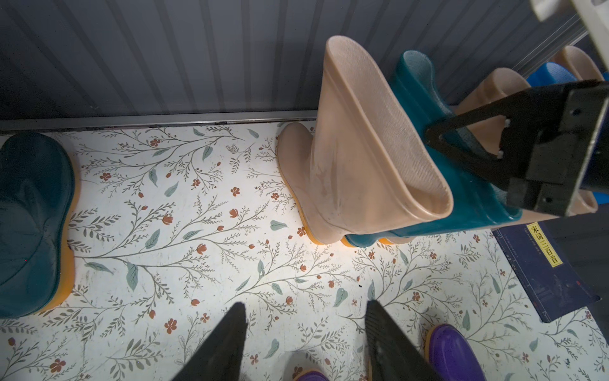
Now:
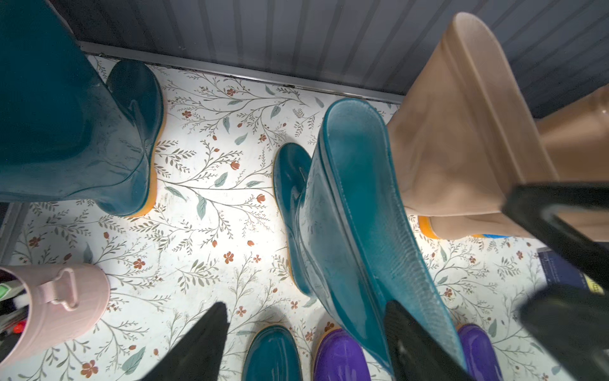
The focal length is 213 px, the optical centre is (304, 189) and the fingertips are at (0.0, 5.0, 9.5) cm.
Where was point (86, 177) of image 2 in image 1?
out of view
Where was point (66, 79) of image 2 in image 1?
out of view
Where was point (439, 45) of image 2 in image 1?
[324, 72]
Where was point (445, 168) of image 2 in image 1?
[355, 187]
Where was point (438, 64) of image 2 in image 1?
[326, 90]
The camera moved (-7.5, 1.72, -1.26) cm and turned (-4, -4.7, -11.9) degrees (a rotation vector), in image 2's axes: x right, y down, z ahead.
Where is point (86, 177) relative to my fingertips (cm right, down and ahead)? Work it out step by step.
Same point in image 1: out of view, so can't triangulate
Estimated depth ~ 20.4 cm
Right of the camera = (x - centre x) * depth / focal length = (86 - 304) * 20.4 / 213 = -20.9 cm
Down from the camera = (y - centre y) * depth / focal length = (177 - 189) * 20.4 / 213 = -1.1 cm
From the fingertips = (right, down, depth) - fingertips = (-20.9, -1.1, 20.4) - (0.0, 5.0, 9.5) = (-20.9, -6.1, 10.9) cm
Is that point where the fingertips would close? no
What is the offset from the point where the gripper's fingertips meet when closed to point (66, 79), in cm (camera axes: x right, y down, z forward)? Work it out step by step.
Same point in image 1: out of view, so can't triangulate
Estimated depth ~ 17.9 cm
Right of the camera ~ -20.0 cm
Down from the camera ~ -8.7 cm
From the fingertips = (right, down, depth) - fingertips = (-20.0, -8.7, 17.9) - (0.0, 5.0, 9.5) = (-20.0, -13.7, 8.4) cm
Is that point where the fingertips would close? no
